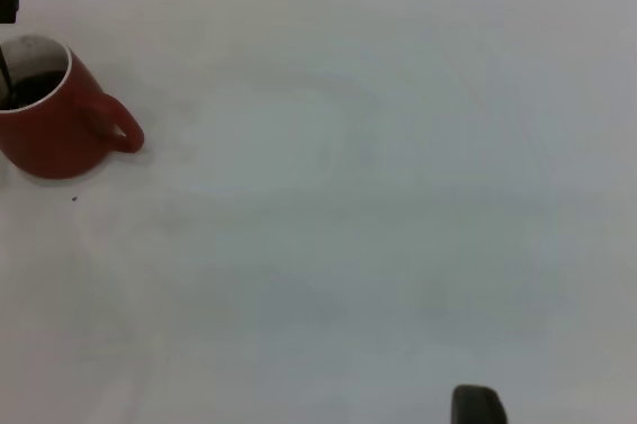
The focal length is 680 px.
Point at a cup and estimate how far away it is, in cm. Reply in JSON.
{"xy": [50, 138], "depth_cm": 53.0}
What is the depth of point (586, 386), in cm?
47.9
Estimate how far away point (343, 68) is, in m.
0.633
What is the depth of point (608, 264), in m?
0.525
